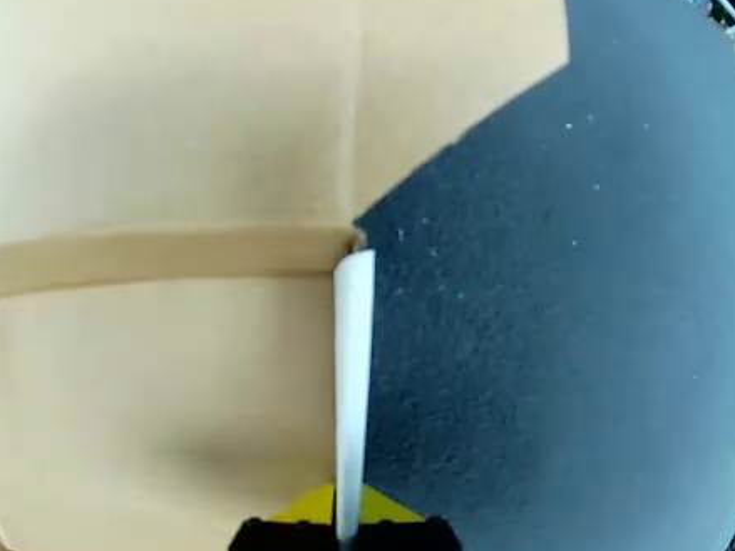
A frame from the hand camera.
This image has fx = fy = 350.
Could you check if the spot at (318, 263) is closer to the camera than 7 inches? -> Yes.
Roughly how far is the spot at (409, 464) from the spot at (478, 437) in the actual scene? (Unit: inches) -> About 0.9 inches.
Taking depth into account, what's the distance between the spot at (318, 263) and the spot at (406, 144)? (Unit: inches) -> About 1.8 inches.
